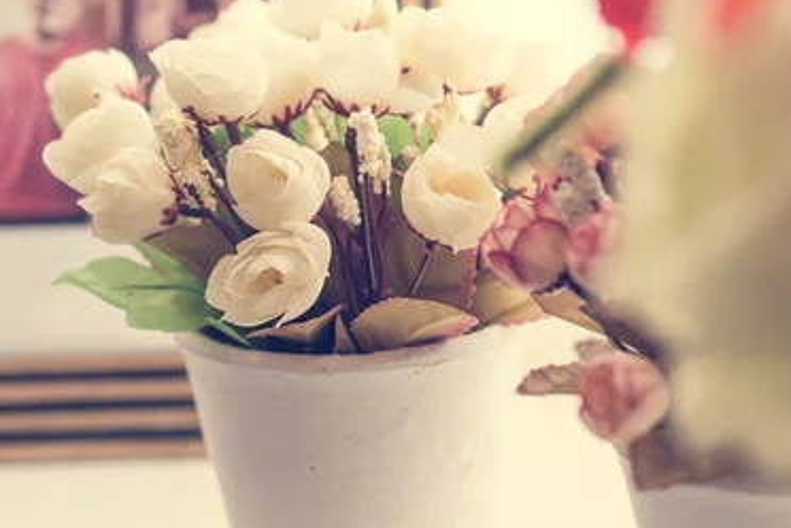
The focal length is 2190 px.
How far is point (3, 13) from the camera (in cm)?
88.9
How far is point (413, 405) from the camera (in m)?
0.669
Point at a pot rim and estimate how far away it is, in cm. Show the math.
Location: (341, 360)
Edges: (183, 352), (511, 331)
Apparent size = sqrt((511 - 183)^2 + (352 - 331)^2) = 329 px
Physical size: about 10.0 cm
Distance = focal length * physical size / apparent size = 2190 * 10.0 / 329 = 66.6 cm
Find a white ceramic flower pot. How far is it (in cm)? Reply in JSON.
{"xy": [358, 486], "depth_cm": 67.2}
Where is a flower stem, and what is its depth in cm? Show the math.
Location: (366, 213)
Edges: (351, 128), (375, 299)
Apparent size = sqrt((375 - 351)^2 + (299 - 128)^2) = 173 px
Physical size: about 5.1 cm
Distance = focal length * physical size / apparent size = 2190 * 5.1 / 173 = 64.6 cm
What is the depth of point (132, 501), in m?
0.848
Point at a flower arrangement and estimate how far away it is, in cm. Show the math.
Location: (300, 171)
Edges: (62, 179), (517, 133)
Apparent size = sqrt((517 - 62)^2 + (179 - 133)^2) = 457 px
Physical size: about 13.6 cm
Distance = focal length * physical size / apparent size = 2190 * 13.6 / 457 = 65.2 cm
